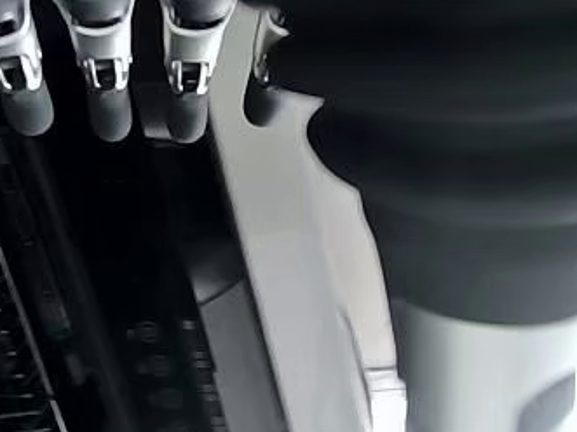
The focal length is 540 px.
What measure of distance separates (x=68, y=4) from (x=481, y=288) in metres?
0.115

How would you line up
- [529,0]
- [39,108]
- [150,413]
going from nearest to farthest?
1. [529,0]
2. [39,108]
3. [150,413]

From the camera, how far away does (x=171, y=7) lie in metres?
0.134

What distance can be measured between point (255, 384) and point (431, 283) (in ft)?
0.810

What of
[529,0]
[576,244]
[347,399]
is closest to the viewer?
[529,0]

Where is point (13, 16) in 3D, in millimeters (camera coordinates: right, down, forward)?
(-55, -40, 102)

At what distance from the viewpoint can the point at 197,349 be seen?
0.328 m

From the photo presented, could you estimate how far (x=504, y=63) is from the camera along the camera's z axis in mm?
56

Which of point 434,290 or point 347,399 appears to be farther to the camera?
point 347,399

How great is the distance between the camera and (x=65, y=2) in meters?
0.135

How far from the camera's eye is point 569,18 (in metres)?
0.053

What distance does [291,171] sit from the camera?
260 millimetres

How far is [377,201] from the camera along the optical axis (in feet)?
0.301

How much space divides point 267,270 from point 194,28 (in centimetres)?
14.2

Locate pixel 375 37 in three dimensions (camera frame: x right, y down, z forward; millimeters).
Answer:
(9, -19, 60)

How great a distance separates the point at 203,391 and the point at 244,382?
2.8 centimetres

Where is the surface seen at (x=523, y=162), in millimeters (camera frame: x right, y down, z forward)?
(29, -7, 77)

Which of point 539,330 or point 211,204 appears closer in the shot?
point 539,330

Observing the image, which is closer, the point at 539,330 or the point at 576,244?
the point at 576,244

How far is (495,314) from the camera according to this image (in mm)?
107

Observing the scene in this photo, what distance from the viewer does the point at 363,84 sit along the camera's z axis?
0.210 feet

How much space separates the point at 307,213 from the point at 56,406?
0.240m
